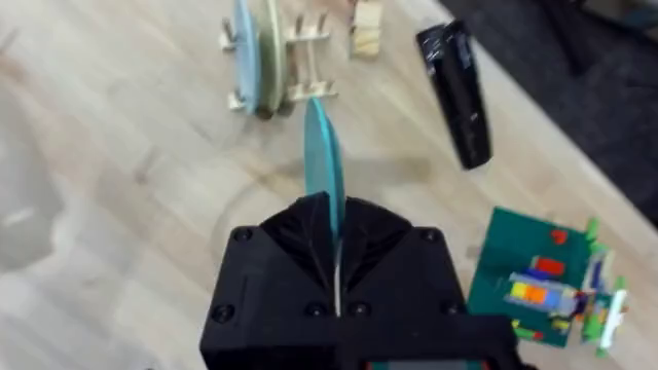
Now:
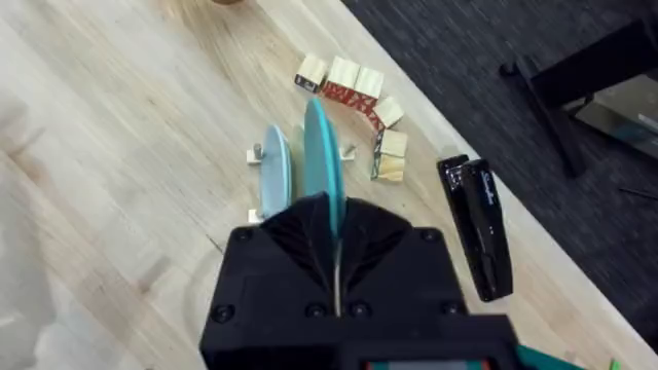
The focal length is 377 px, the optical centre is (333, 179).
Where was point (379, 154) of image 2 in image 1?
[354, 28]
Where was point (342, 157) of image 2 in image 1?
[317, 35]
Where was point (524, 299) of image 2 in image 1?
[505, 166]
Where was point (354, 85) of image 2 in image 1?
out of view
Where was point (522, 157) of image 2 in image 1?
[525, 57]
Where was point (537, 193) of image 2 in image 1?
[540, 94]
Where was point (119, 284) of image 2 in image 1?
[117, 174]
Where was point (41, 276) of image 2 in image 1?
[44, 171]
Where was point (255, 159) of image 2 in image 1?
[228, 43]
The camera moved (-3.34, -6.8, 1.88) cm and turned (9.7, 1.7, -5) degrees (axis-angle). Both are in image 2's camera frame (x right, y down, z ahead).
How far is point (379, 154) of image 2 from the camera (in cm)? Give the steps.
Same point in image 1: (354, 28)
Lens distortion: small
Corrected for the turn = (354, 28) rotated by (-9.7, -1.7, 5) degrees = (352, 100)
Parallax in y = 100 - 154 = -54 px
Pixels from centre = 100 - 179 = -79 px
Depth = (focal length * move down - pixels from centre * move ahead) / parallax = (377 * (-6.8) - (-79) * 1.88) / (-54) = (-2563.6 - (-148.52)) / (-54) = -2415.08 / (-54) = 44.7 cm
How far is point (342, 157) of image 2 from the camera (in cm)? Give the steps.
Same point in image 1: (317, 35)
Lens distortion: small
Corrected for the turn = (317, 35) rotated by (-9.7, -1.7, 5) degrees = (316, 103)
Parallax in y = 103 - 157 = -54 px
Pixels from centre = 103 - 179 = -76 px
Depth = (focal length * move down - pixels from centre * move ahead) / parallax = (377 * (-6.8) - (-76) * 1.88) / (-54) = (-2563.6 - (-142.88)) / (-54) = -2420.72 / (-54) = 44.8 cm
